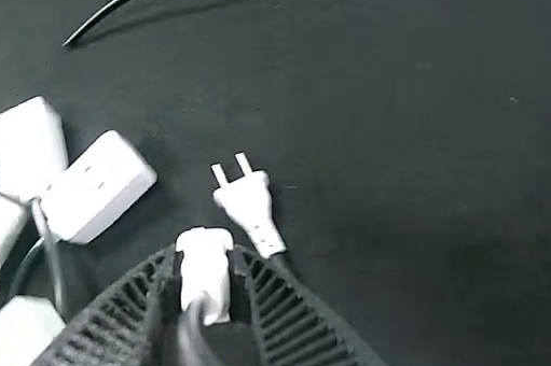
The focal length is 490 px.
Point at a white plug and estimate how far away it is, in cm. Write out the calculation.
Pixel: (109, 177)
Edges: (54, 232), (135, 151)
Size in pixels = sqrt((135 - 54)**2 + (232 - 151)**2) = 115 px
Physical size ~ 5.2 cm
Distance = focal length * physical size / size in pixels = 490 * 5.2 / 115 = 22.2 cm
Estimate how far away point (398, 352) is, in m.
0.191
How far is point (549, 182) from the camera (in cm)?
20.1
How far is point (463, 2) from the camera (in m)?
0.243
